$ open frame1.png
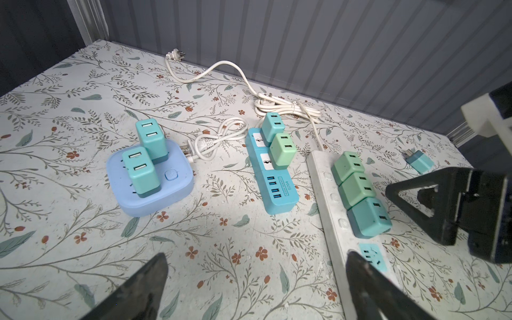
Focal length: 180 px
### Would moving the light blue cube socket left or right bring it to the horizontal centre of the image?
left

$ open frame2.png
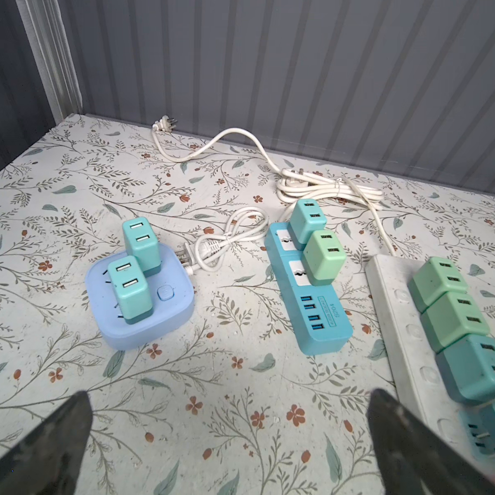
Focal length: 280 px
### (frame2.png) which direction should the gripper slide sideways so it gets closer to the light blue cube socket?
right

